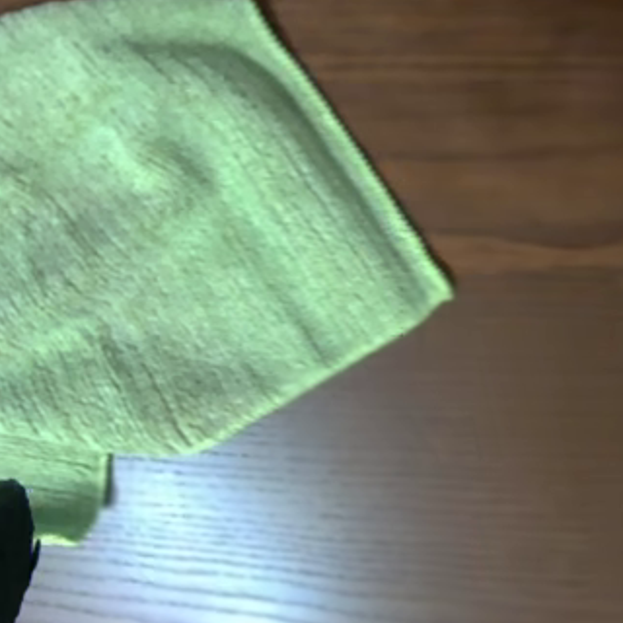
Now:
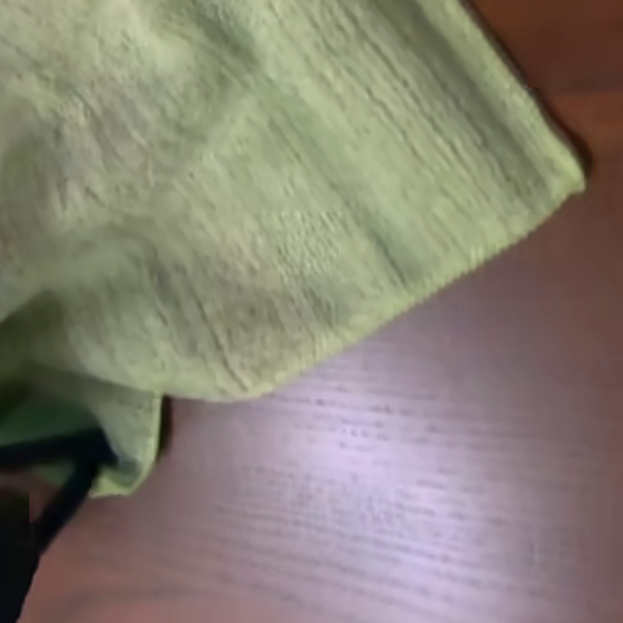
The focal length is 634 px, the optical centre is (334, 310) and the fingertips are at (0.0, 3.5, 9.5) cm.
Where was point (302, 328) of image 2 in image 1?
[242, 394]
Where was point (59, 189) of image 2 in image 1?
[36, 279]
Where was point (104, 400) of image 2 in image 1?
[52, 462]
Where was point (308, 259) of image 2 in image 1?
[245, 341]
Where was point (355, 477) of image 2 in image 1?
[269, 516]
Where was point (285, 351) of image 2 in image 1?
[227, 413]
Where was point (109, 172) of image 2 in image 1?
[90, 268]
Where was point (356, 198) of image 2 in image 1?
[287, 295]
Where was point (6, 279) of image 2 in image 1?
out of view
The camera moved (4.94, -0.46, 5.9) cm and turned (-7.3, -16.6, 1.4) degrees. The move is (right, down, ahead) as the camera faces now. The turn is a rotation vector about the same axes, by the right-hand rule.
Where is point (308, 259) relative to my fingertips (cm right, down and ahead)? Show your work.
In image 1: (245, 341)
Lens distortion: small
With the camera's turn undone = (245, 341) rotated by (7.3, 16.6, -1.4) degrees = (430, 259)
Shift in x = 430 - 308 = 122 px
Pixels from centre = 430 - 334 = 96 px
Depth = (focal length × move right - pixels from centre × move ahead) / shift = (634 × 4.94 - 96 × 5.9) / 122 = (3131.96 - 566.4) / 122 = 2565.56 / 122 = 21.0 cm
Right of the camera = (x - centre x) × depth / focal length = (308 - 334) × 21.0 / 634 = -0.9 cm
Down from the camera = (y - centre y) × depth / focal length = (259 - 310) × 21.0 / 634 = -1.7 cm
From the fingertips = (right, down, depth) - fingertips = (-0.9, -1.7, 21.0) - (0.0, 3.5, 9.5) = (-0.9, -5.2, 11.5) cm
Between the fingers? no
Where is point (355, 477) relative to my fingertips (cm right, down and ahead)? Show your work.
In image 1: (269, 516)
Lens distortion: small
With the camera's turn undone = (269, 516) rotated by (7.3, 16.6, -1.4) degrees = (458, 431)
Shift in x = 458 - 355 = 103 px
Pixels from centre = 458 - 334 = 124 px
Depth = (focal length × move right - pixels from centre × move ahead) / shift = (634 × 4.94 - 124 × 5.9) / 103 = (3131.96 - 731.6) / 103 = 2400.36 / 103 = 23.3 cm
Right of the camera = (x - centre x) × depth / focal length = (355 - 334) × 23.3 / 634 = 0.8 cm
Down from the camera = (y - centre y) × depth / focal length = (477 - 310) × 23.3 / 634 = 6.1 cm
From the fingertips = (right, down, depth) - fingertips = (0.8, 6.1, 23.3) - (0.0, 3.5, 9.5) = (0.8, 2.6, 13.8) cm
Between the fingers? no
